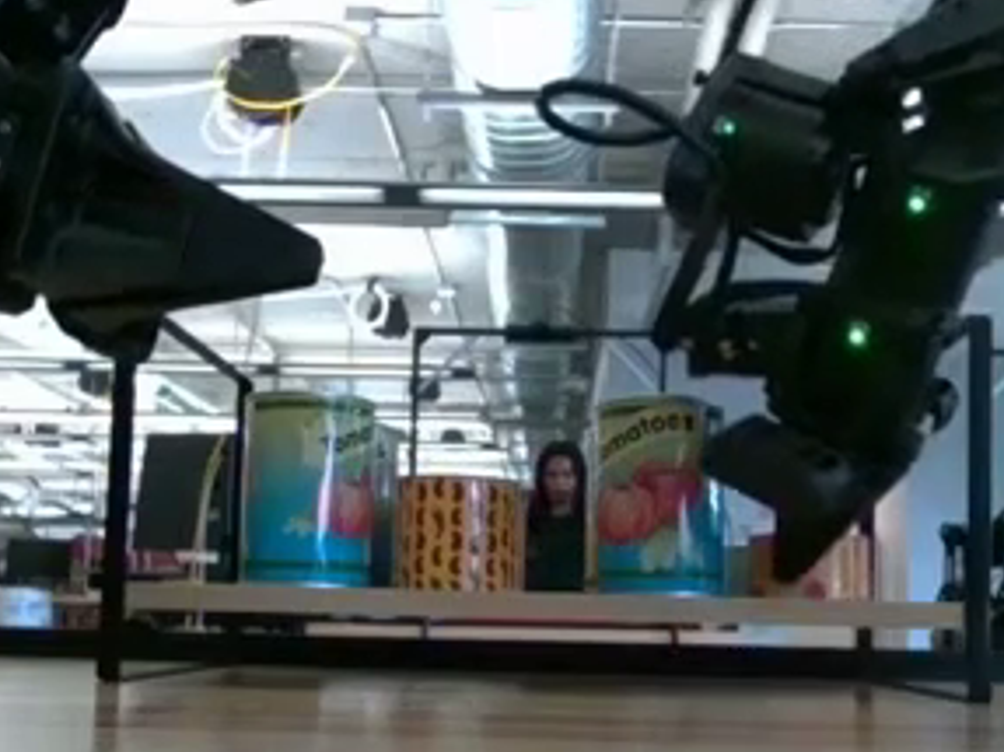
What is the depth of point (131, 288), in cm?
31.6
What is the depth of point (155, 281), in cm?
31.1
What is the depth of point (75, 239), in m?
0.30
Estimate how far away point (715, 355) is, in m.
0.50
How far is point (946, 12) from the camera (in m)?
0.44
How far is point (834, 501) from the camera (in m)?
0.44
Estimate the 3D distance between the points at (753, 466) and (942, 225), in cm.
12.0
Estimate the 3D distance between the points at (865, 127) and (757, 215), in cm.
6.2
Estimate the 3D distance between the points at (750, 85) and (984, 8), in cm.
9.8
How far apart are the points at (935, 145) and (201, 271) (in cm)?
29.4
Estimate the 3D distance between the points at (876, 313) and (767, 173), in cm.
7.3
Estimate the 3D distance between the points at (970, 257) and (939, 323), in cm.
2.9
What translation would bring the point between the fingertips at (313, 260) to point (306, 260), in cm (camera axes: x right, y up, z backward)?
-0.1, -0.1, 0.4
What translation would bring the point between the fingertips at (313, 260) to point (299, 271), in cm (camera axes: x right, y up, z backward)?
-0.3, -0.4, 0.5
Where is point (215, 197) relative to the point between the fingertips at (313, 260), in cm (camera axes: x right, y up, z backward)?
-2.5, 1.5, 1.1
